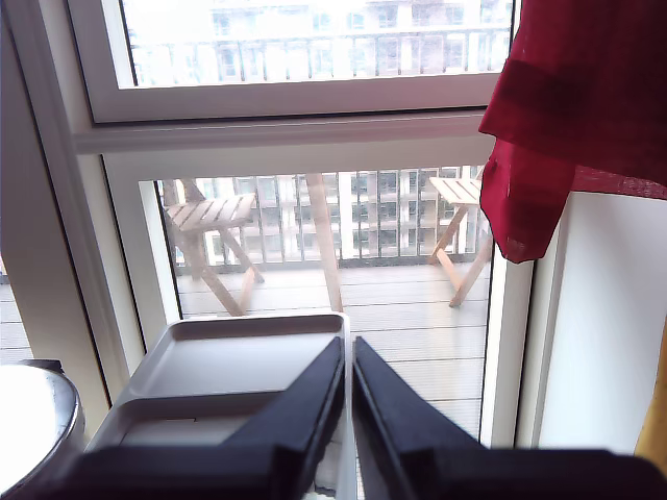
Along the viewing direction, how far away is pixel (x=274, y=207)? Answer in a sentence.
The estimated depth of pixel (x=274, y=207) from the camera is 791 millimeters.

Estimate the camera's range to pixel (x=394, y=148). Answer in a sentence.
The distance between the lens and pixel (x=394, y=148) is 722 millimeters.

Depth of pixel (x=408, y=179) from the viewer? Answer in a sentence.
Relative to the camera, pixel (x=408, y=179) sits at a depth of 765 millimeters.

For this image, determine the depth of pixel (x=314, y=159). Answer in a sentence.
The camera is separated from pixel (x=314, y=159) by 726 millimeters.

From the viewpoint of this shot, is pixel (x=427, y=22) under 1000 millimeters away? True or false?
True.

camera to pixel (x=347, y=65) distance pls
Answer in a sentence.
From the look of it, pixel (x=347, y=65) is 685 millimeters from the camera.

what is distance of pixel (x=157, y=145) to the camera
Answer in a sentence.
The distance between the lens and pixel (x=157, y=145) is 666 millimeters.

